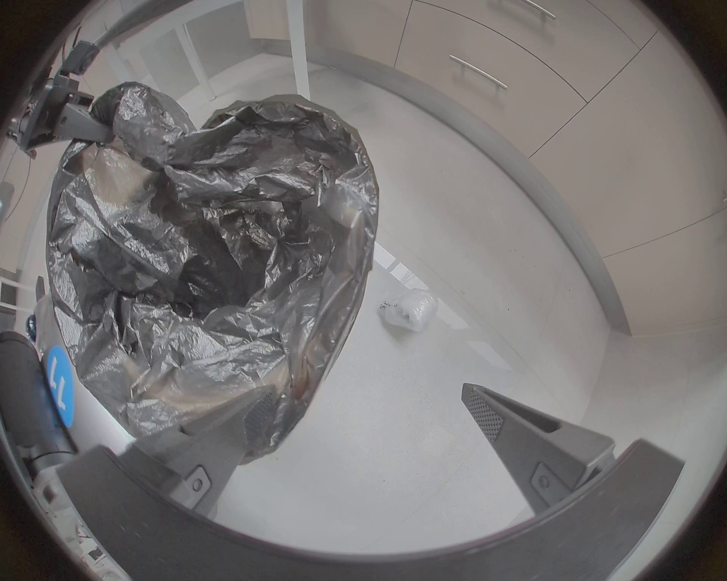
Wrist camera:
### I'd like the distance from the camera to the spot at pixel (335,395). No need to be exact.
317 mm

### Range to the spot at pixel (448,236)? No need to be exact.
394 mm

### Depth comparison between the spot at pixel (533,253) and the spot at pixel (468,455): which is farther?
The spot at pixel (533,253)

